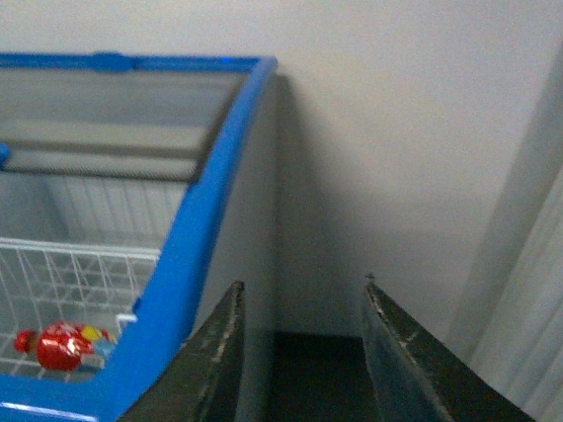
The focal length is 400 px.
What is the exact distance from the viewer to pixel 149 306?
10.16 inches

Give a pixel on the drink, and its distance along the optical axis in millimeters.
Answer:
(61, 345), 532 millimeters

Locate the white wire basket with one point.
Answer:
[36, 273]

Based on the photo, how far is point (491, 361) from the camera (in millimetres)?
723

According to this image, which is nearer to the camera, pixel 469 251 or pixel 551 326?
pixel 551 326

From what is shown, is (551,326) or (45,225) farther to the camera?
(45,225)

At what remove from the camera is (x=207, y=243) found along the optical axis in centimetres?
30.2

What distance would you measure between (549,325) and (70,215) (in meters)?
0.82

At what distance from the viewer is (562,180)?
555 mm

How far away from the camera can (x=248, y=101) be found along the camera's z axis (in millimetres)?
480

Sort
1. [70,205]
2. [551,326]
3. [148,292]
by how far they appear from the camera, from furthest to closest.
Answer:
[70,205]
[551,326]
[148,292]

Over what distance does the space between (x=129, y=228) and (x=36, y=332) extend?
24.6cm

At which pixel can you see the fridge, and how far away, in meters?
[188,252], 0.291 meters

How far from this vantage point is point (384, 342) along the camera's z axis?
0.08 metres

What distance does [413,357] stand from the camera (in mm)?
73

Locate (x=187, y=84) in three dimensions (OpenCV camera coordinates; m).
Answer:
(-0.136, -0.184, 0.578)

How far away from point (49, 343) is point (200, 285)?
1.267 feet

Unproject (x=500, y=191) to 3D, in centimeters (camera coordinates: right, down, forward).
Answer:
(38.5, -3.4, 71.7)

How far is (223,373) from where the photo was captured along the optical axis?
7.3cm

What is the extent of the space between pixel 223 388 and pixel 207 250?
0.23 m
